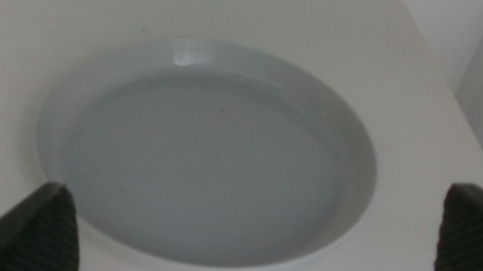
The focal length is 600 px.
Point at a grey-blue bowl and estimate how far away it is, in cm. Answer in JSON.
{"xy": [207, 154], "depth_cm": 33.9}
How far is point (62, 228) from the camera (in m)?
0.107
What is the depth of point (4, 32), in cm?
41.0
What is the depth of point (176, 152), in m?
0.336
